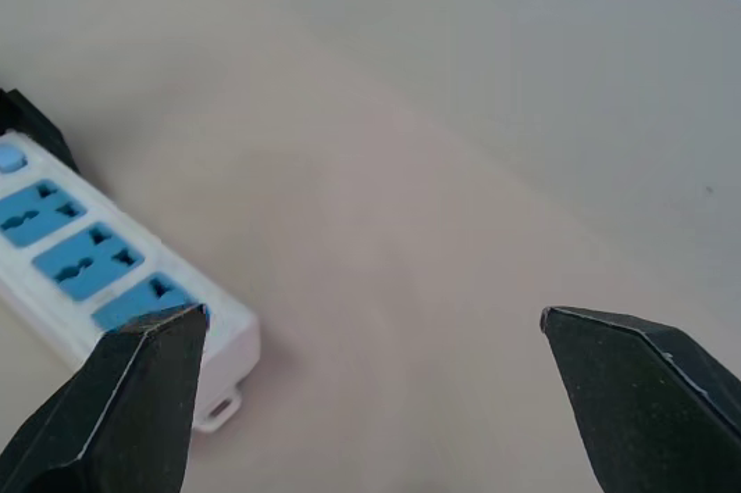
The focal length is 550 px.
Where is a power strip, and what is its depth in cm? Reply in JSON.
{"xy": [71, 263], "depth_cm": 22.3}
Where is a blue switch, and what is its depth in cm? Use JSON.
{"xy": [3, 157], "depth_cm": 25.8}
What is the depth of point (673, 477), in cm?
6.8
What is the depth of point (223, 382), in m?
0.214
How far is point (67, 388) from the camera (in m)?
0.067
